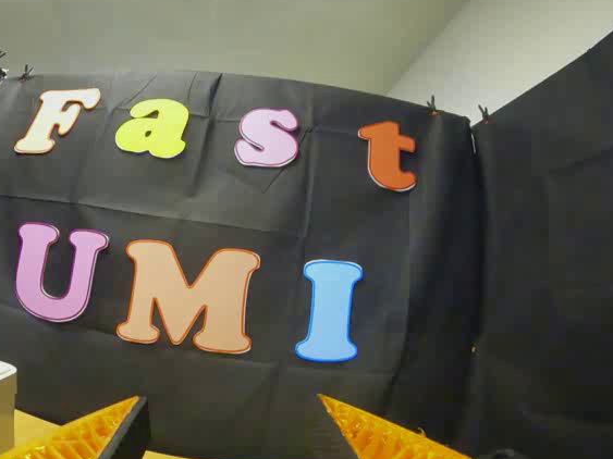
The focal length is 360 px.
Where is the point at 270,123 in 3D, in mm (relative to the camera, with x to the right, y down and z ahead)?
(-108, -420, 1198)

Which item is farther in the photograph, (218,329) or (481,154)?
(481,154)

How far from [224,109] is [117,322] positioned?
88.5 cm

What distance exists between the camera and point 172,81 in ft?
4.01

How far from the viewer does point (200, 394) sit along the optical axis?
2.503 feet

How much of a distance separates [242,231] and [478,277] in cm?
79.0

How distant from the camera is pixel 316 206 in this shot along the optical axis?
1074 mm

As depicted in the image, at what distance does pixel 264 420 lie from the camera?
2.518 feet

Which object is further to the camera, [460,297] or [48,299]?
[460,297]

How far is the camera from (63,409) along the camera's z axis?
0.66 m

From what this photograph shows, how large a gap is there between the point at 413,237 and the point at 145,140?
927 millimetres

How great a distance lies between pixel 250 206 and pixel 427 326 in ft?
2.14

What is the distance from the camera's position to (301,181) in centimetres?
110.5

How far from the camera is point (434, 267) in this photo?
42.25 inches

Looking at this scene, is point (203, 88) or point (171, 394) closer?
point (171, 394)

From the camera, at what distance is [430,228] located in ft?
3.71

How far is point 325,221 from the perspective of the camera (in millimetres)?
1056

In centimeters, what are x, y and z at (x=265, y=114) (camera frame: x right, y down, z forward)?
(-12.7, -46.4, 121.2)

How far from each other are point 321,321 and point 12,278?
889 mm

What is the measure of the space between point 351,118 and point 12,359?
145.0cm

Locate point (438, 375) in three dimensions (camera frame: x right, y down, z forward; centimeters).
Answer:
(41.1, 46.0, 92.7)
